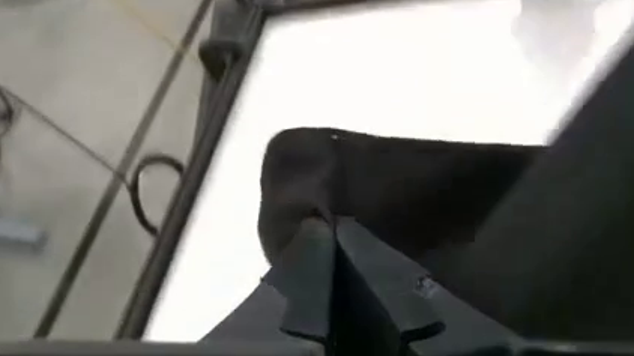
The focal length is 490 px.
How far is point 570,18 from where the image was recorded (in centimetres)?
51.1

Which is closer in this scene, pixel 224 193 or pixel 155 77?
pixel 224 193

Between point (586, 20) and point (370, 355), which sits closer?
point (370, 355)

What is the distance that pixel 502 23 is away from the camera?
1.771ft

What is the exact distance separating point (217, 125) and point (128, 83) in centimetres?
188.8

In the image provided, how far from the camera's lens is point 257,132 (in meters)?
0.58

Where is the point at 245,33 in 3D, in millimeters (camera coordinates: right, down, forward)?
(-98, -198, 656)

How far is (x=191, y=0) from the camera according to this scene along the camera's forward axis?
246.7 cm

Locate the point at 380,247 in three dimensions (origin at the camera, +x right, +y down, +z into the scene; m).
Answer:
(0.011, 0.012, 0.090)

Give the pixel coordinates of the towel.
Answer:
(305,196)

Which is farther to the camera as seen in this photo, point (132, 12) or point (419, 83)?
point (132, 12)

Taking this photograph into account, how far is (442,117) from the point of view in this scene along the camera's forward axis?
503 millimetres

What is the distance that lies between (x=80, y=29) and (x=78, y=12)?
8.63 inches

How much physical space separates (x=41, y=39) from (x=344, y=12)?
294.1 centimetres

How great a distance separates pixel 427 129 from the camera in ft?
1.64

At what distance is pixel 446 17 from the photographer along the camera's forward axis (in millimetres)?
572

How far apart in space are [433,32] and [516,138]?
176 mm

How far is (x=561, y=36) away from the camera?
0.50m
